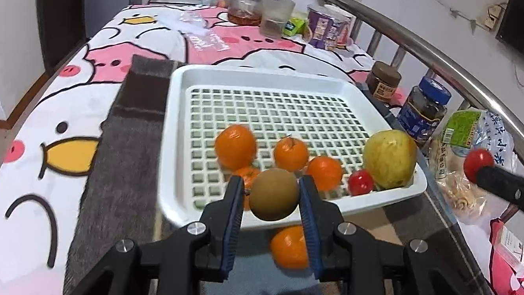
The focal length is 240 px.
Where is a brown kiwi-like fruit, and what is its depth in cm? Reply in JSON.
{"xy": [274, 195], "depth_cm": 10.7}
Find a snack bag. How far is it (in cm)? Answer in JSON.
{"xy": [470, 140], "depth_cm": 26.9}
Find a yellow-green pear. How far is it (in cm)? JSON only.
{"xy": [390, 157], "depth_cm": 24.4}
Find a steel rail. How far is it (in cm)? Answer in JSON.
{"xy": [411, 38], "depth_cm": 59.5}
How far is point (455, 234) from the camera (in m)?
0.240
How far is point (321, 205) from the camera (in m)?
0.093
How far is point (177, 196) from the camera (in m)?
0.185
